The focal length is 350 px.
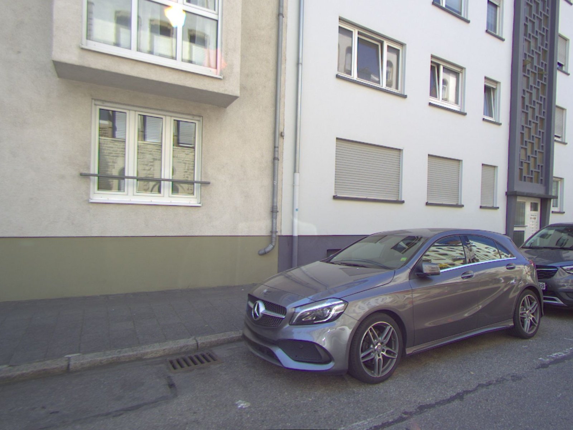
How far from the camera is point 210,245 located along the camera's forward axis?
712 centimetres

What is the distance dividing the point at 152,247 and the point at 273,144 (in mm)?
3121

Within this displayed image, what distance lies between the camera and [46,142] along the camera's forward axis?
5887 mm

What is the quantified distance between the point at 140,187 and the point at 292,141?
3.24 m

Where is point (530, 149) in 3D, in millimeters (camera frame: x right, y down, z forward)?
(9250, -2378, 12905)

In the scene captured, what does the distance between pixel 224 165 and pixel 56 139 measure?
279cm

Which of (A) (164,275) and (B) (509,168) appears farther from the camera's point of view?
(B) (509,168)

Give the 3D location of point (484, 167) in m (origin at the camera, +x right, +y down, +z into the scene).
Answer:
(6.79, -1.57, 11.74)

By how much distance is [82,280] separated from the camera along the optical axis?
20.3 feet

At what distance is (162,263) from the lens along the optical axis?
6.72m

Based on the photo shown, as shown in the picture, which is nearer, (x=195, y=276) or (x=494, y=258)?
(x=494, y=258)

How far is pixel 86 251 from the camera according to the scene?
6192 millimetres

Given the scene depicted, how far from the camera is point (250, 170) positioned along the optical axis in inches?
294

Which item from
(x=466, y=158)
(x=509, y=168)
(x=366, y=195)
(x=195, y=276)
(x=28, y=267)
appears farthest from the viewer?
(x=509, y=168)

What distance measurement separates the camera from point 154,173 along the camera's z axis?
6.79 meters

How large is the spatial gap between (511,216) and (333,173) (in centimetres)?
779

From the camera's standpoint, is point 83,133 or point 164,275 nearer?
point 83,133

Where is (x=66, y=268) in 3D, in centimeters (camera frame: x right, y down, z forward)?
(-365, 86, 608)

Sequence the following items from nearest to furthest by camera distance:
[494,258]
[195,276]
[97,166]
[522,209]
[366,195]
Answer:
[494,258] → [97,166] → [195,276] → [366,195] → [522,209]

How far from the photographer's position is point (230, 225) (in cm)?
727

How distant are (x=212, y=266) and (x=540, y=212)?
1308cm

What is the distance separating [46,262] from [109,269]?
35.7 inches

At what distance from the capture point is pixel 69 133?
19.8 feet
